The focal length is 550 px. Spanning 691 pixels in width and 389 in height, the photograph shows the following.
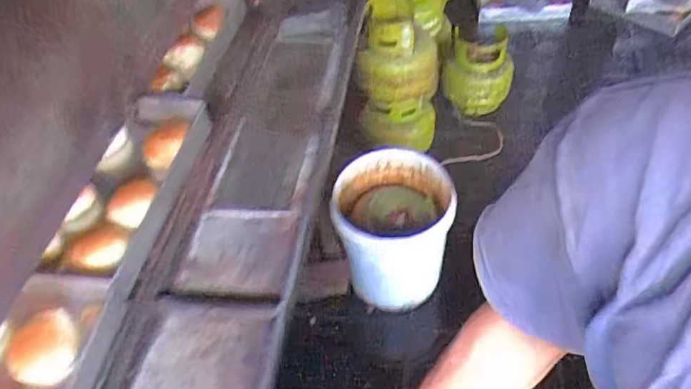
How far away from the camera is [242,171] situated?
1.311 m

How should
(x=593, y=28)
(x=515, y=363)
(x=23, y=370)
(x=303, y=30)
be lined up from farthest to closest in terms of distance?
1. (x=593, y=28)
2. (x=303, y=30)
3. (x=23, y=370)
4. (x=515, y=363)

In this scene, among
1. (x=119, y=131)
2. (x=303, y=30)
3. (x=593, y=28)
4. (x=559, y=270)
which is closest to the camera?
(x=559, y=270)

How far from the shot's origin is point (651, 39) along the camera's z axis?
2078mm

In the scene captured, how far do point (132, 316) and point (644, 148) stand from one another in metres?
0.788

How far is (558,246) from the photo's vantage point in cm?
29.7

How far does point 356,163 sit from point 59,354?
0.788 meters

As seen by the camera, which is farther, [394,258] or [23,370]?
[394,258]

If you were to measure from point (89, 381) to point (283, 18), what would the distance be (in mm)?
881

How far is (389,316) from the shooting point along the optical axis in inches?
60.20

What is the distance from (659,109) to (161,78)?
1093 mm

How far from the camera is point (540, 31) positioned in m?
2.066

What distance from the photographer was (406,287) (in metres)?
1.472

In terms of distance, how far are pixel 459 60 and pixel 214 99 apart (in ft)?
3.001

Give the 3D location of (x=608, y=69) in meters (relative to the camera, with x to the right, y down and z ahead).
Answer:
(1.013, -0.482, 2.104)

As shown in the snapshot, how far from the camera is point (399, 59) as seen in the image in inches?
56.81

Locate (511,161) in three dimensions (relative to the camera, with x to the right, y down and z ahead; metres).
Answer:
(0.630, -0.124, 2.075)

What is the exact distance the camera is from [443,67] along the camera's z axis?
1722 mm

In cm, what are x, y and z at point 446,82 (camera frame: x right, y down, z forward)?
(32.6, -35.9, 176.7)

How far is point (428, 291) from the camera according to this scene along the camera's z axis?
59.01 inches

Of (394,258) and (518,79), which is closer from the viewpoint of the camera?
(394,258)

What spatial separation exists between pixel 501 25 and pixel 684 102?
76.53 inches
